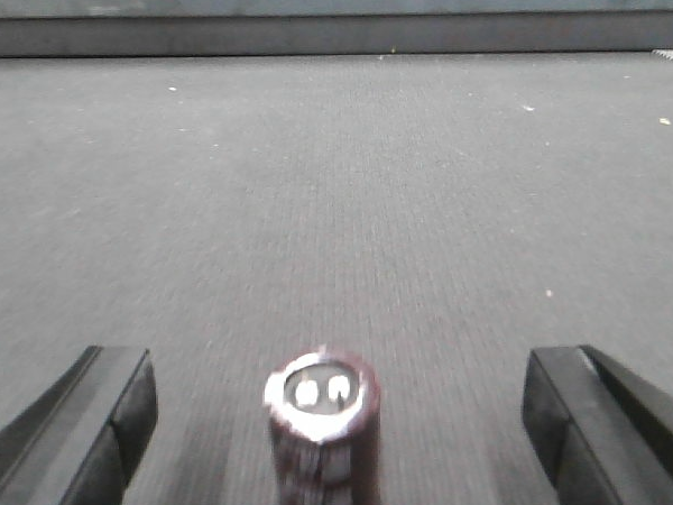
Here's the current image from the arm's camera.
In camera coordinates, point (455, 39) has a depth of 53.4 cm.
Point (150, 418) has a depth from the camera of 11.1 cm.
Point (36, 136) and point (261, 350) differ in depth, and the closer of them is point (261, 350).
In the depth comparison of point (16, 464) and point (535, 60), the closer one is point (16, 464).
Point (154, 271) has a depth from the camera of 23.6 cm.
